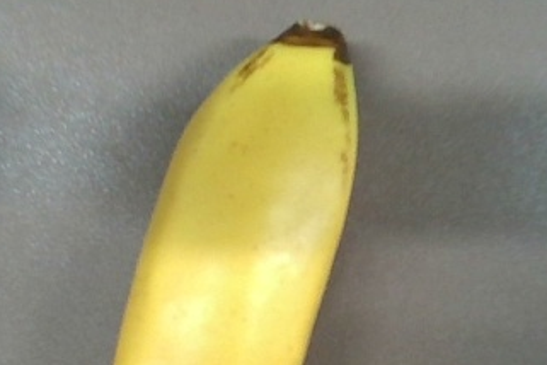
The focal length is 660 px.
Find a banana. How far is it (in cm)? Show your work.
Position in the image: (246, 227)
Edge pixels: (123, 319), (302, 362)
Span in the image = √((302 - 123)² + (362 - 319)²) = 184 px
Physical span ≈ 3.4 cm
Distance = focal length · physical span / span in the image = 660 · 3.4 / 184 = 12.2 cm
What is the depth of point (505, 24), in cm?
14.4
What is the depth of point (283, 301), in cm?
11.7
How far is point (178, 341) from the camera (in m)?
0.117
